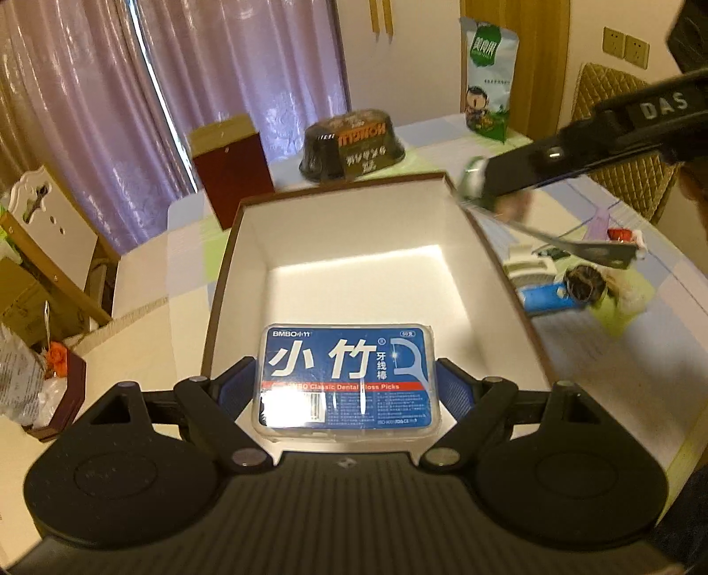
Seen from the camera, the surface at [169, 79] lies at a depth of 1034 millimeters.
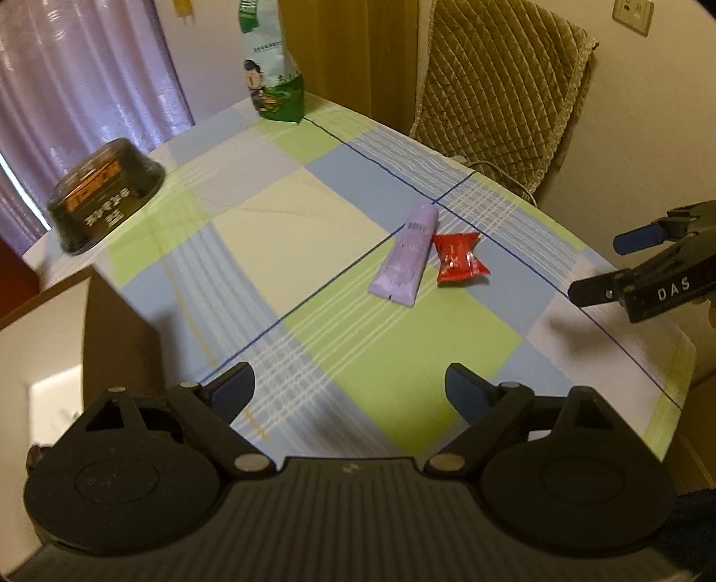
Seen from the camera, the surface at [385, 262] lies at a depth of 323 millimeters.
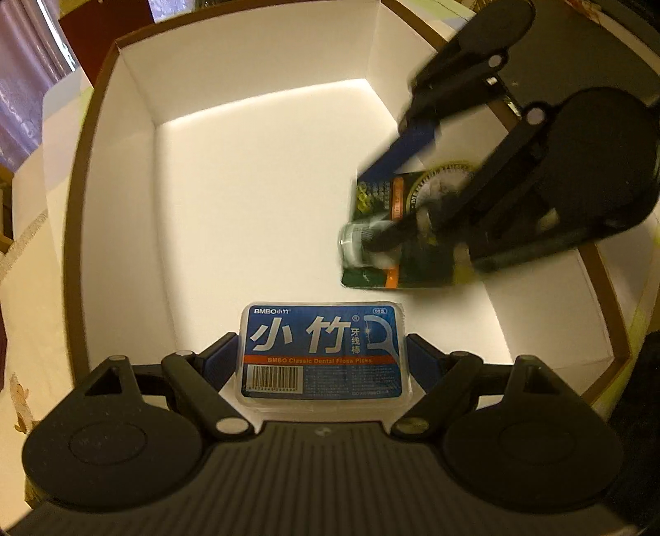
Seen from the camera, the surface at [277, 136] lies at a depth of 265 millimeters.
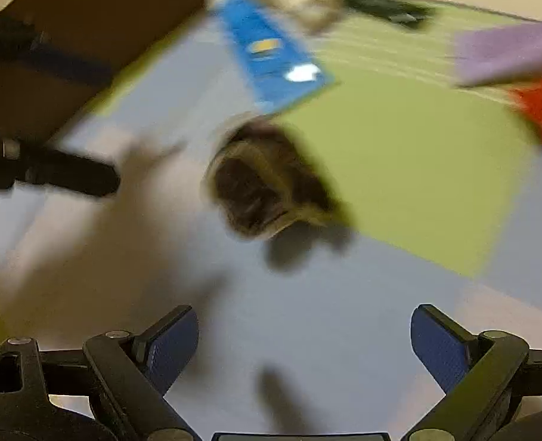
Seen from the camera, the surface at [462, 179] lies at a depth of 201 millimeters.
